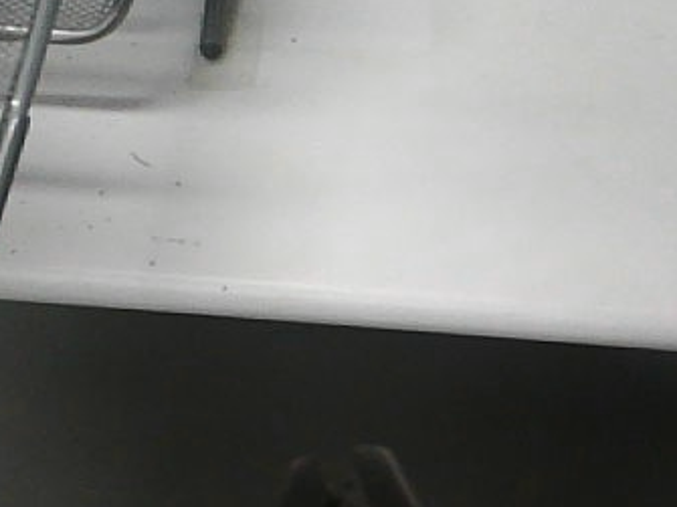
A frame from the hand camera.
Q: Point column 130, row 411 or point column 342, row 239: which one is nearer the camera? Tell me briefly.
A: It's point column 342, row 239.
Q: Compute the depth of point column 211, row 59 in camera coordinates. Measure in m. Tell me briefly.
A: I'd say 0.443 meters.
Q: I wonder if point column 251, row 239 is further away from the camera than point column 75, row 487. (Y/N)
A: N
